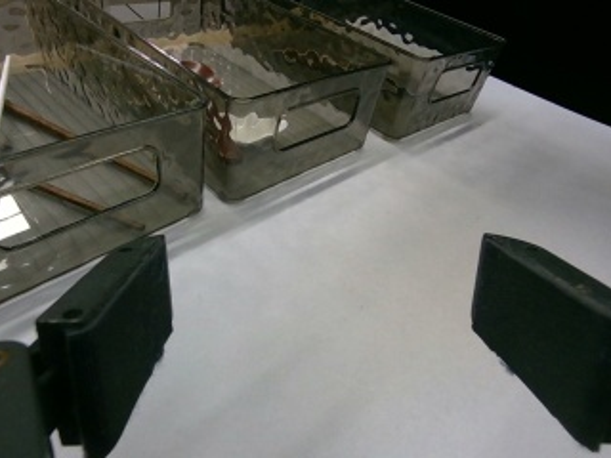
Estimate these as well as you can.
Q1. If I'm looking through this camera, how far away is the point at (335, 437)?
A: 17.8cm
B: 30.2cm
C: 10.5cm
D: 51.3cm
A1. A: 17.8cm

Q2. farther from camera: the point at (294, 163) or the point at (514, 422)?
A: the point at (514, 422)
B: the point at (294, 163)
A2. B: the point at (294, 163)

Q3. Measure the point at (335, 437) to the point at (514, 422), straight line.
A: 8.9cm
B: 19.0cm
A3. A: 8.9cm

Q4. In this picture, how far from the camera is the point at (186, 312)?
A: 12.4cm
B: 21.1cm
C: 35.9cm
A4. B: 21.1cm

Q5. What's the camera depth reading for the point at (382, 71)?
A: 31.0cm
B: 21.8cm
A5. A: 31.0cm

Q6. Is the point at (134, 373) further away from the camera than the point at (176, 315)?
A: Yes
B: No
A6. B: No

